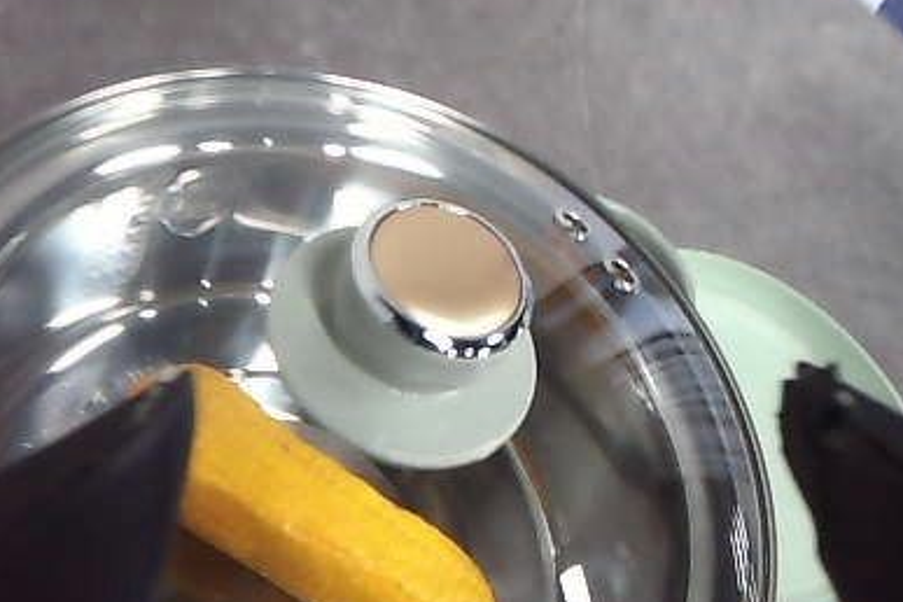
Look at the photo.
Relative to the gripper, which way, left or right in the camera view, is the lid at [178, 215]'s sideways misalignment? Left
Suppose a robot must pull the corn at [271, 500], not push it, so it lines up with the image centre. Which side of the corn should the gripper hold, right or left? Right
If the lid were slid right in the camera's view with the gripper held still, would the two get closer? Yes
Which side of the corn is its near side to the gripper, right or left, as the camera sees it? Right
